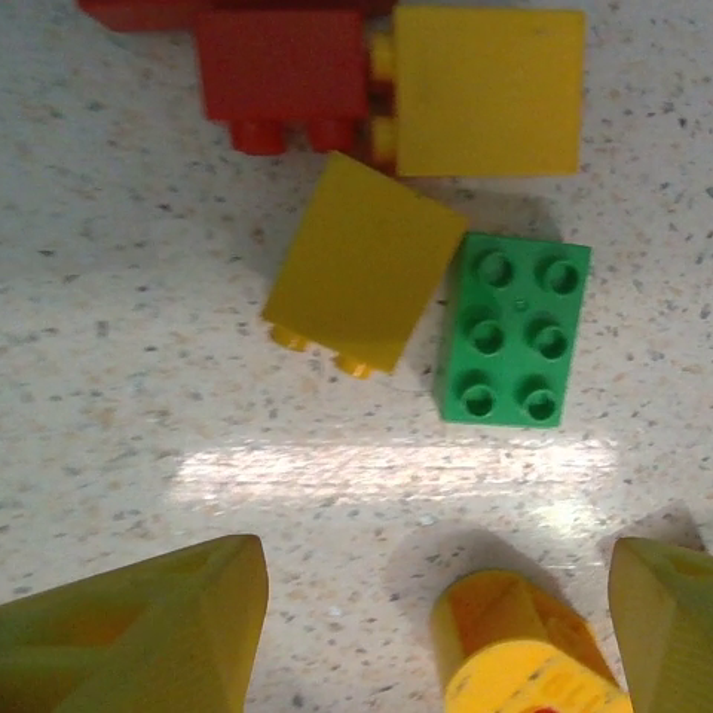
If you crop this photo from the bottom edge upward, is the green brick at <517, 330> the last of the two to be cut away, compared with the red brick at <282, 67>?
No.
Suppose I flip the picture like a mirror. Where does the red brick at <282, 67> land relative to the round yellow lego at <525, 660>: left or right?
Right.
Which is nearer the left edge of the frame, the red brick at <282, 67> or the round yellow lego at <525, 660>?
The red brick.
